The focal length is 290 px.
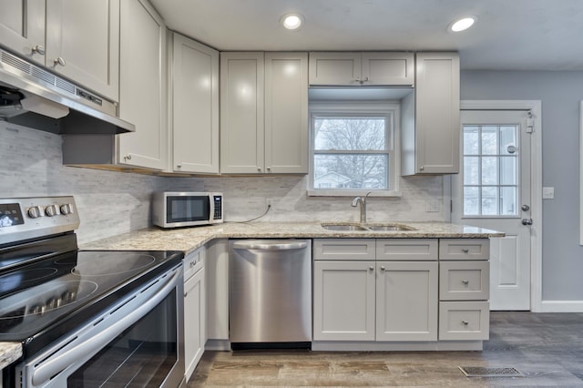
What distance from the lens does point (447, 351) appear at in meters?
2.07

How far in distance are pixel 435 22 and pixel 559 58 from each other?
1.47m

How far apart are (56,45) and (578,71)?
4046 mm

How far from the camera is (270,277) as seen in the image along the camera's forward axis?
201 cm

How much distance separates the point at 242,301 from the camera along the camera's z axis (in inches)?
79.5

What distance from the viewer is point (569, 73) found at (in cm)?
275

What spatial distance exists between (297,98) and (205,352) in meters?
2.06

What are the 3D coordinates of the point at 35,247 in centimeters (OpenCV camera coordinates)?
(-107, 22, 119)

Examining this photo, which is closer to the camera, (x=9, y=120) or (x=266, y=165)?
(x=9, y=120)

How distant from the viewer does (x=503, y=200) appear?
2.73m

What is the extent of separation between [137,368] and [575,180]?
3752 mm

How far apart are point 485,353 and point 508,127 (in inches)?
79.9

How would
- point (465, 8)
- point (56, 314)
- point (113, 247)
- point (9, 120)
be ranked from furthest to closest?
point (465, 8) → point (113, 247) → point (9, 120) → point (56, 314)

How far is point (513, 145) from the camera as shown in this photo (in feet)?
8.97

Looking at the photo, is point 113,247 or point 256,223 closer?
point 113,247

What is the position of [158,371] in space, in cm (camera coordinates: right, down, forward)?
(-55, 73, 117)

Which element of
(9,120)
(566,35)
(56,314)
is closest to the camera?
(56,314)

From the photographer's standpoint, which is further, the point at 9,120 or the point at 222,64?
the point at 222,64

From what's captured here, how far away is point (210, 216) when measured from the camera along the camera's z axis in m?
2.32

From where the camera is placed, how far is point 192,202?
2.23m

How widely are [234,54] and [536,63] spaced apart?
270 centimetres

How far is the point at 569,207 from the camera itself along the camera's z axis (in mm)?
2732

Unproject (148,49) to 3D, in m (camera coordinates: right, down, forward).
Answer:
(-0.88, -0.89, 1.76)
